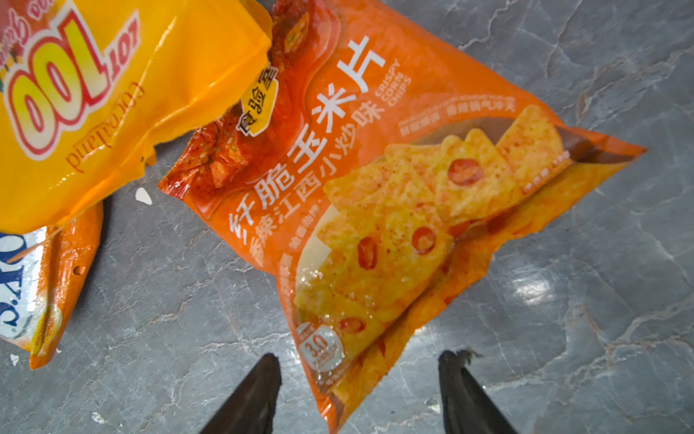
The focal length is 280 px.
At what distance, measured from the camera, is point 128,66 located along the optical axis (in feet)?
0.31

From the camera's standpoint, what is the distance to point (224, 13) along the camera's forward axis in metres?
0.09

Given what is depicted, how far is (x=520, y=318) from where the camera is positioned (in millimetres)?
124

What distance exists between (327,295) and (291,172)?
0.05m

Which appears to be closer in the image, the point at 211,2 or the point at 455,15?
the point at 211,2

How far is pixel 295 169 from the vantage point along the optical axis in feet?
0.37

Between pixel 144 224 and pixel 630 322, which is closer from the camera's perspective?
pixel 630 322

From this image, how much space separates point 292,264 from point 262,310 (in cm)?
7.8

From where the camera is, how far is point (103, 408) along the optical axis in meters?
0.20

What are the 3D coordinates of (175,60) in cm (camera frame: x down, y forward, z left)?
(-4.9, 9.4, 5.7)

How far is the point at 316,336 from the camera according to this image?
10.0 centimetres

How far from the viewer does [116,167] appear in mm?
108

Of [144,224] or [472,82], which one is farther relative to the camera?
[144,224]

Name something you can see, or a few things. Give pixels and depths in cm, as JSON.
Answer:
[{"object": "orange chip packet", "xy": [378, 195], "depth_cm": 9.2}]

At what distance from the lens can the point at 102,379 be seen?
0.649 feet

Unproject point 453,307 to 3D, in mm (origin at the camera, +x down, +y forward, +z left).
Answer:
(40, 132, -50)

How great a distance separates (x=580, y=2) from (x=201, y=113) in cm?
15.0
